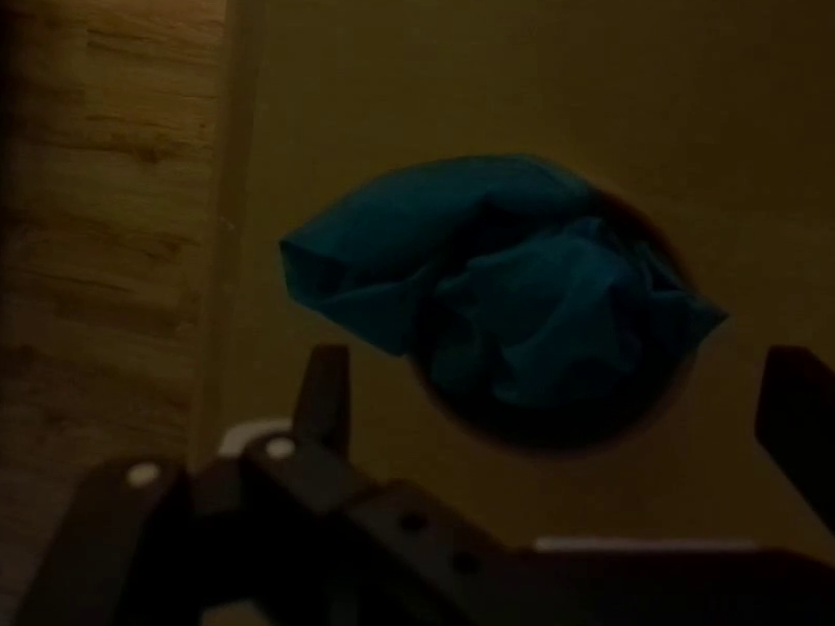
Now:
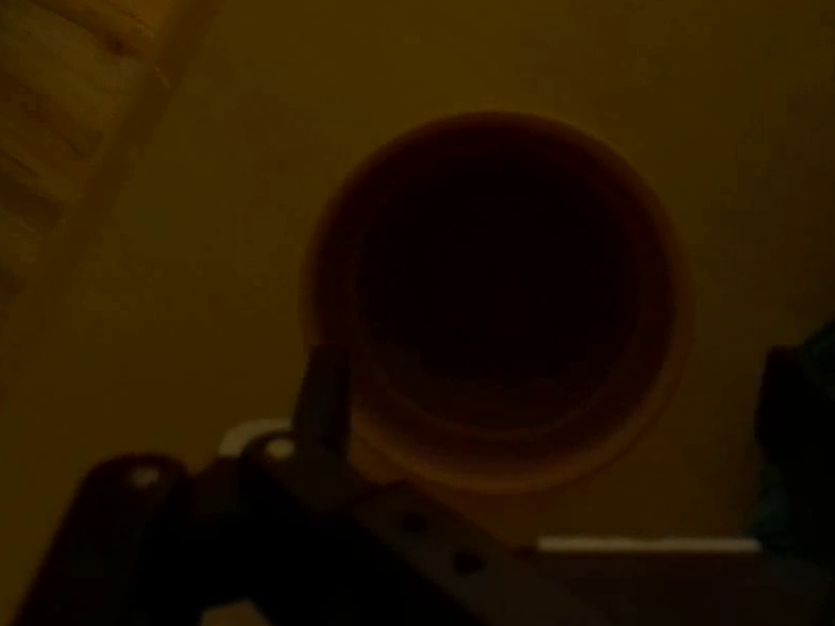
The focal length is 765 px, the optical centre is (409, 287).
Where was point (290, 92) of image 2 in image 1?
[326, 195]
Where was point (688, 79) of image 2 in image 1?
[629, 60]
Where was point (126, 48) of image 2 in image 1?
[158, 153]
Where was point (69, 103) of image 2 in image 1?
[132, 220]
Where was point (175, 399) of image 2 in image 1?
hidden
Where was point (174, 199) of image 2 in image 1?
[273, 308]
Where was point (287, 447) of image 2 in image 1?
on the gripper
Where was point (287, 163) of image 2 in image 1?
hidden
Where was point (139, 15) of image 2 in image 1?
[156, 120]
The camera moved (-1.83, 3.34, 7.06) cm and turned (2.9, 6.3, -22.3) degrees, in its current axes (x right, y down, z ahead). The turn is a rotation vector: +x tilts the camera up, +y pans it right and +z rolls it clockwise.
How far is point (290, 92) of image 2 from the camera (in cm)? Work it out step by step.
Match in image 1: (326, 195)
Lens distortion: small
With the camera's turn undone = (326, 195) rotated by (-2.9, -6.3, 22.3) degrees = (277, 191)
Parallax in y = 191 − 92 = 99 px
Pixels from centre = 191 − 287 = -96 px
Depth = (focal length × move down − pixels from centre × move ahead) ÷ parallax = (765 × 3.34 − (-96) × 7.06) ÷ 99 = (2555.1 − (-677.76)) ÷ 99 = 3232.86 ÷ 99 = 32.7 cm
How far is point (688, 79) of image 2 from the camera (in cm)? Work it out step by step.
Match in image 1: (629, 60)
Lens distortion: small
With the camera's turn undone = (629, 60) rotated by (-2.9, -6.3, 22.3) degrees = (599, 187)
Parallax in y = 187 − 79 = 108 px
Pixels from centre = 187 − 287 = -100 px
Depth = (focal length × move down − pixels from centre × move ahead) ÷ parallax = (765 × 3.34 − (-100) × 7.06) ÷ 108 = (2555.1 − (-706)) ÷ 108 = 3261.1 ÷ 108 = 30.2 cm
